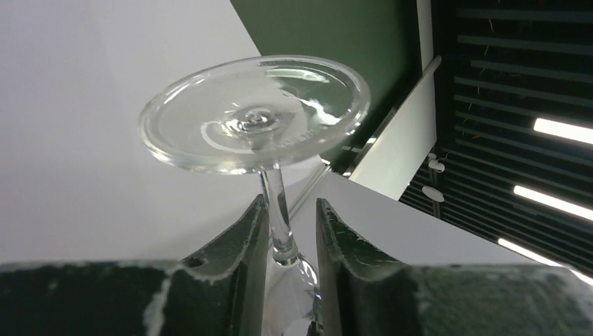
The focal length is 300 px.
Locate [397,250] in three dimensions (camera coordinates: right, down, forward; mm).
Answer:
(296, 249, 925)

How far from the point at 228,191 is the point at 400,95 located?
4.028 ft

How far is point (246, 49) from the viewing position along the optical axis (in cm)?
78.5

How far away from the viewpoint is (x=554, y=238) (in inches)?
95.58

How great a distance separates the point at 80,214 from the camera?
63.4 centimetres

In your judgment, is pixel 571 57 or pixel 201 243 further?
pixel 571 57

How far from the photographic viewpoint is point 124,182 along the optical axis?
67.9 cm

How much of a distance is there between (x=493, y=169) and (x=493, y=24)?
3.885 feet

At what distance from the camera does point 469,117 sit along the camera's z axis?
2002mm

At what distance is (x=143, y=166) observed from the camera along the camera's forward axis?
0.696 m

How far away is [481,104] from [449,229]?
4.284 ft

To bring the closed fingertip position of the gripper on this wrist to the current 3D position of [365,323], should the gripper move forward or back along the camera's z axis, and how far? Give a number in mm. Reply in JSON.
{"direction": "back", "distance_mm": 90}

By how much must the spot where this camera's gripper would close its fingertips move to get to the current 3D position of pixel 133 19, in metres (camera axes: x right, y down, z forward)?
(-0.324, -0.309, 0.430)

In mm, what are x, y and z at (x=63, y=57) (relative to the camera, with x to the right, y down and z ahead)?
(-417, -197, 526)

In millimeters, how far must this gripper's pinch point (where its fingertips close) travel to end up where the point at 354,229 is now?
904

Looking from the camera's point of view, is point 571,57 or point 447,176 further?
point 447,176

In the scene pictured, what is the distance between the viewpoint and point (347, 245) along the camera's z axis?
0.089m

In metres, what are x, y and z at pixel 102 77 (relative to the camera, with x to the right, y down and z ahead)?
(-0.383, -0.177, 0.576)

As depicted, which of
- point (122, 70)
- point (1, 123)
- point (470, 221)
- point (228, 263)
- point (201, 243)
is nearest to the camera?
point (228, 263)

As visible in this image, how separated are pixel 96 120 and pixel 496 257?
1021mm

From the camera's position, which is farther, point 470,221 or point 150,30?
point 470,221

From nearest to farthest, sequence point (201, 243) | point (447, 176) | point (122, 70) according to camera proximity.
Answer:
point (122, 70), point (201, 243), point (447, 176)

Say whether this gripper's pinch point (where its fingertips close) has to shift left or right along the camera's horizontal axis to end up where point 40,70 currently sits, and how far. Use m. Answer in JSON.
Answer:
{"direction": "left", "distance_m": 0.443}

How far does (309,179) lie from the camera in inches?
45.85

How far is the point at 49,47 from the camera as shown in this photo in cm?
50.9

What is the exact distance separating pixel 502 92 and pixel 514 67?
219 millimetres

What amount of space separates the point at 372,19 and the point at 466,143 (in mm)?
1366
